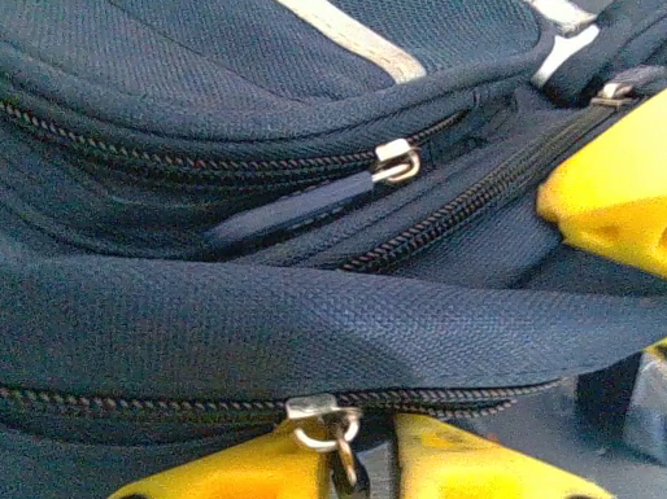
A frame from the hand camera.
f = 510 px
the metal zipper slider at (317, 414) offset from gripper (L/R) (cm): 0.7 left
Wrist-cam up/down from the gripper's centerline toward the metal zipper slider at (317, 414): up
